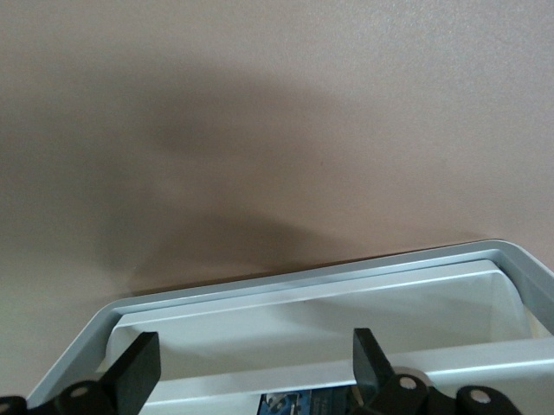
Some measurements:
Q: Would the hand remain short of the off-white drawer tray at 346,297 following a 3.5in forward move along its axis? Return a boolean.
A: False
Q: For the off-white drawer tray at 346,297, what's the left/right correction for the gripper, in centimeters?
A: 5.1cm to the right, more or less.
